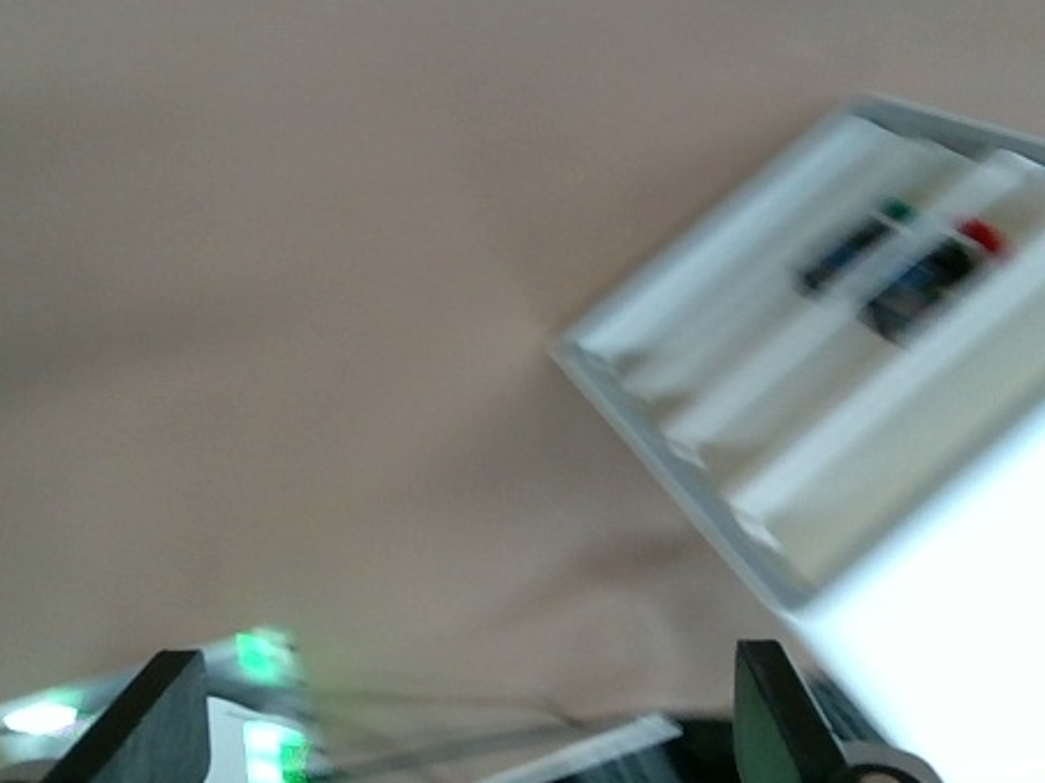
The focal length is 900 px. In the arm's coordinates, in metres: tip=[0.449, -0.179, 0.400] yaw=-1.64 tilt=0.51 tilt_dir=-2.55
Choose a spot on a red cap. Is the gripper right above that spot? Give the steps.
Red cap: pixel (976, 230)
Spot straight below the gripper: (278, 125)
Error right in the picture ≈ 0.345 m
Error up in the picture ≈ -0.051 m
Picture right, in the arm's axes = (cos(yaw), sin(yaw)) = (cos(-1.64), sin(-1.64)) = (-0.069, -0.998)
Picture up, in the arm's axes = (-sin(yaw), cos(yaw)) = (0.998, -0.069)
Move = error right × picture right + error up × picture up = 0.345 × (-0.069, -0.998) + (-0.051) × (0.998, -0.069) = (-0.075, -0.341) m
New position = tip + move = (0.449, -0.179) + (-0.075, -0.341) = (0.374, -0.520) m
Distance to move = √((-0.075)² + (-0.341)²) = 0.349 m
Lined up (within 0.02 m)? 0.349 ≥ 0.02, so no
